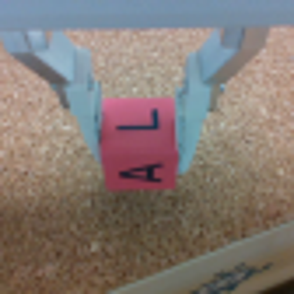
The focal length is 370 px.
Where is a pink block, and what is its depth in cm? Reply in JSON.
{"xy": [148, 141], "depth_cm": 16.9}
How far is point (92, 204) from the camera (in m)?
0.206
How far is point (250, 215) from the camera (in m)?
0.202
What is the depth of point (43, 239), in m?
0.194
